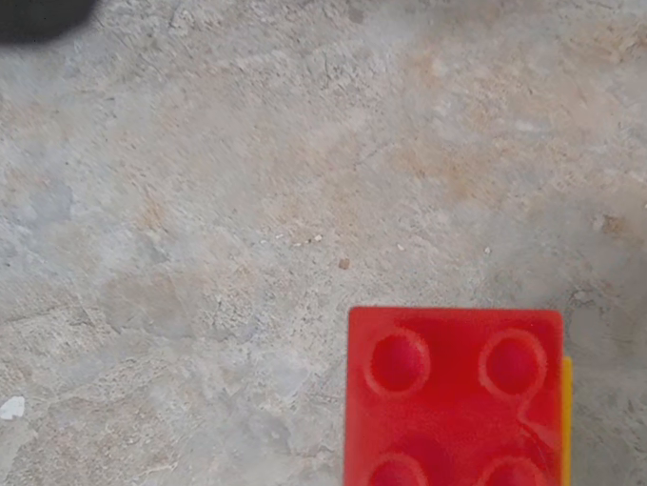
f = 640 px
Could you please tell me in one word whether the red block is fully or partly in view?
Partly

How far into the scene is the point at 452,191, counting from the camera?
Around 21.0 cm

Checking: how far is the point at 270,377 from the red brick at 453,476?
Around 13.5 cm

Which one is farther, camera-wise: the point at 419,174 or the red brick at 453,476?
The point at 419,174

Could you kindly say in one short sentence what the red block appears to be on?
The red block is on a mottled grey, stone-like surface.

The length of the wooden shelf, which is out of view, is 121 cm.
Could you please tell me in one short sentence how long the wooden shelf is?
The wooden shelf is 121 cm long.

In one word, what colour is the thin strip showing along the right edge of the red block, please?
Yellow

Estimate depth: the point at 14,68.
Around 26.3 cm

